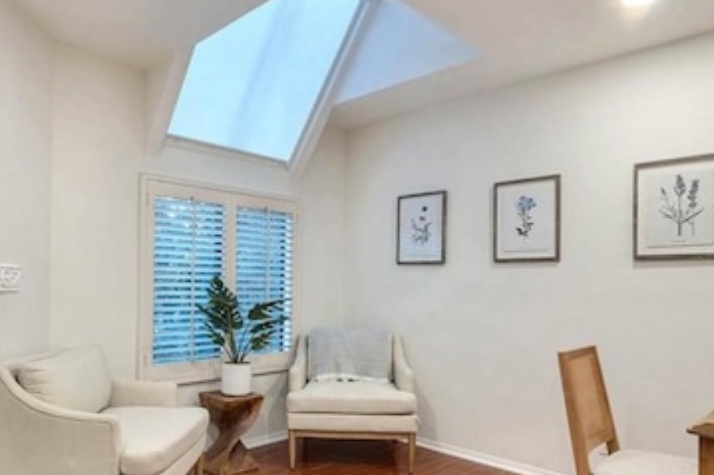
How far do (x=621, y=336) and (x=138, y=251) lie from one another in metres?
2.98

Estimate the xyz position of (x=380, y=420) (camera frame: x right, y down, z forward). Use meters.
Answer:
(0.14, 1.22, 3.46)

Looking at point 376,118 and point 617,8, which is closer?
point 617,8

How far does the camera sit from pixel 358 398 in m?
3.46

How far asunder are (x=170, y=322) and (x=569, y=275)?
2.60m

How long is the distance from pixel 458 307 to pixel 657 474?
193 centimetres

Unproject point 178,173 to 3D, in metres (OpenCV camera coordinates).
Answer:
(-1.24, -0.43, 3.57)

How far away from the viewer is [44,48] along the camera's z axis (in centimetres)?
287

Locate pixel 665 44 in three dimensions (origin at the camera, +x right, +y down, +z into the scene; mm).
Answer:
(1681, -1051, 3221)

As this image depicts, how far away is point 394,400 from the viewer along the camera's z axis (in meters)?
3.47

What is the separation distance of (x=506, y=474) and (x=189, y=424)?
2.13m

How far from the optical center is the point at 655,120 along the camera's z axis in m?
3.21

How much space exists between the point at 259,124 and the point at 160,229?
117 centimetres

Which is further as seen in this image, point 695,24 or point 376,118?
point 376,118

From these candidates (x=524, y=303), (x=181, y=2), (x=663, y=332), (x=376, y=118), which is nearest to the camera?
(x=181, y=2)

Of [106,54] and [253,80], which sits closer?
[106,54]

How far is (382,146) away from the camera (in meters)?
4.54

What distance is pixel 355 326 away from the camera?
4576 mm

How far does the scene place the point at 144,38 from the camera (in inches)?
117

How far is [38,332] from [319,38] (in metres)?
2.73

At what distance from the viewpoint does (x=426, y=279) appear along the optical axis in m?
4.15

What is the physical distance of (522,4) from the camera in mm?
2800

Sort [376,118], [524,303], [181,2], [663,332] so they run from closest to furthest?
1. [181,2]
2. [663,332]
3. [524,303]
4. [376,118]
